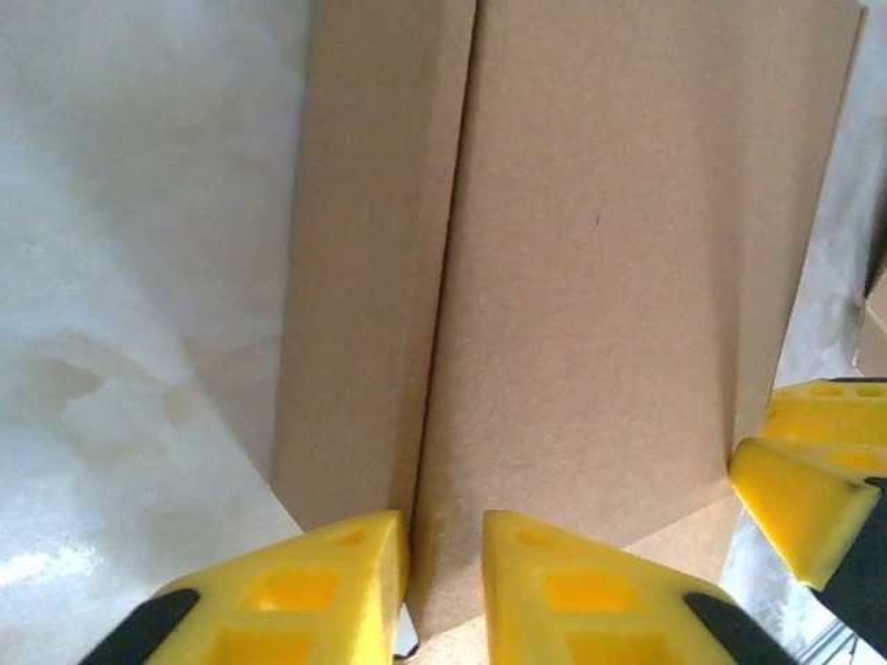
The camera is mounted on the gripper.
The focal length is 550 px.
The arm brings its fingertips to the brown box @ 632,176 by translating the gripper 1 in right, 2 in up and 2 in forward.
